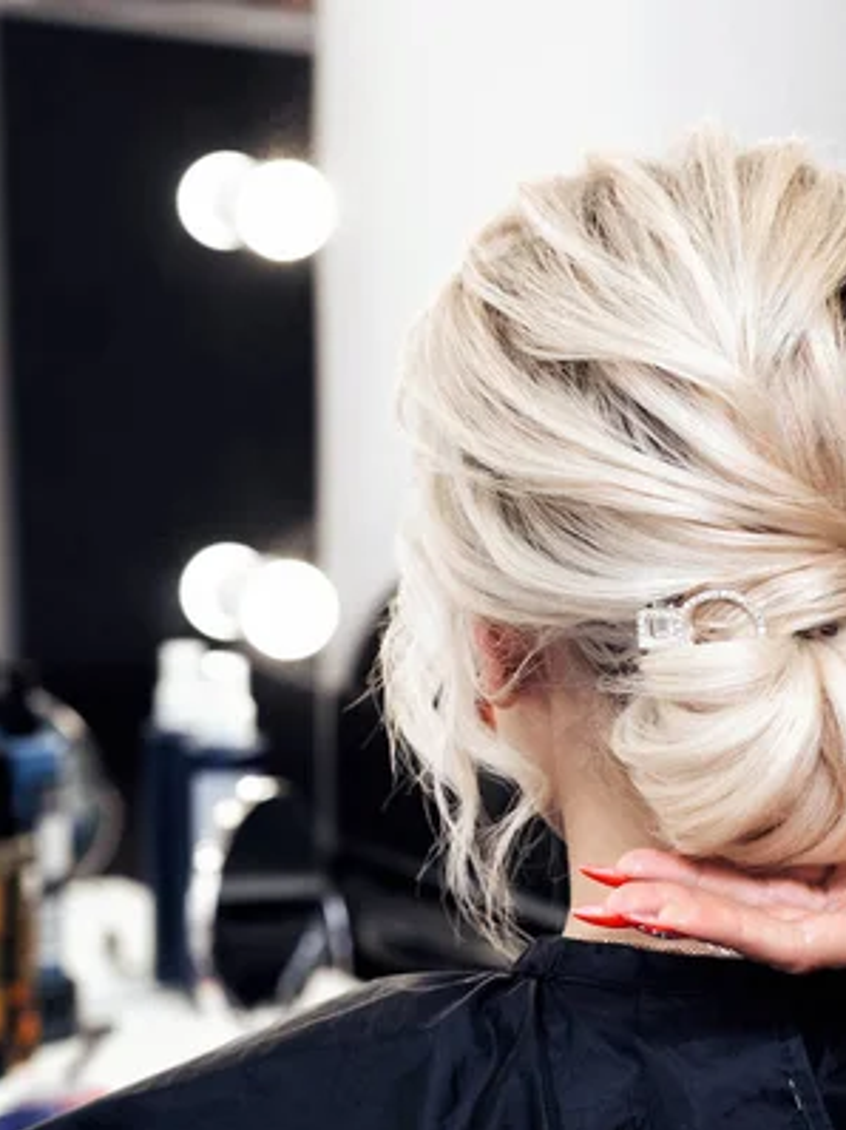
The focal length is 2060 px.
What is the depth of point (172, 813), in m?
1.787
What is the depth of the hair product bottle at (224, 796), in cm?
177.1
